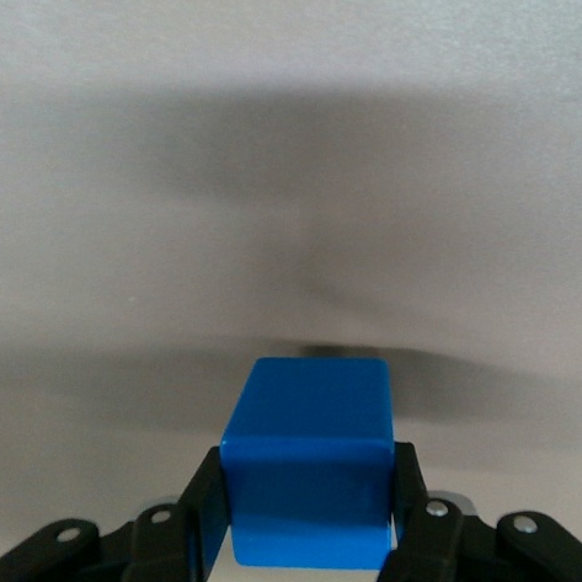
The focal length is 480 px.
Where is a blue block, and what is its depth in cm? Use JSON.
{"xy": [308, 441], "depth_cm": 12.9}
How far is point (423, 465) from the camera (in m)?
0.20
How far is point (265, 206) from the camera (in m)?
0.17
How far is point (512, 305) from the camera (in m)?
0.17
